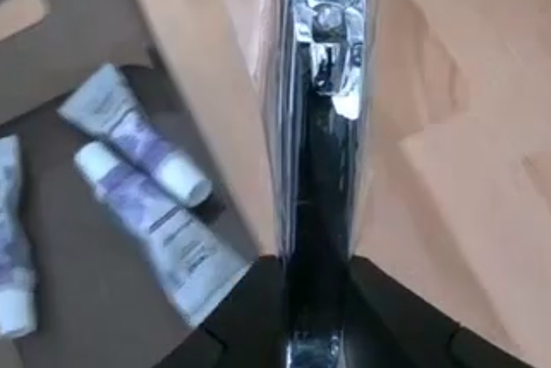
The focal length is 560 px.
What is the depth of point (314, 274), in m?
0.10
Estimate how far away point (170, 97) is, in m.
0.29
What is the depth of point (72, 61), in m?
0.28
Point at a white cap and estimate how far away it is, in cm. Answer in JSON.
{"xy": [9, 298], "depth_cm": 24.6}
